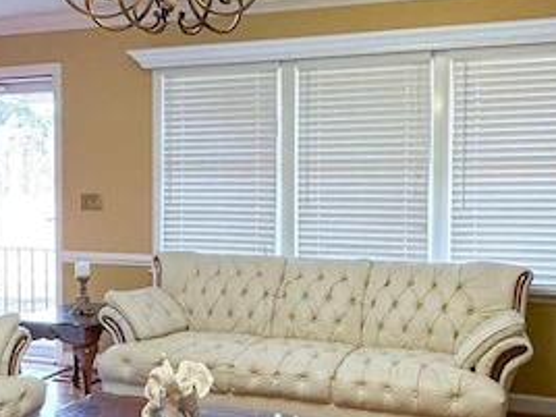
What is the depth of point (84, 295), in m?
5.043
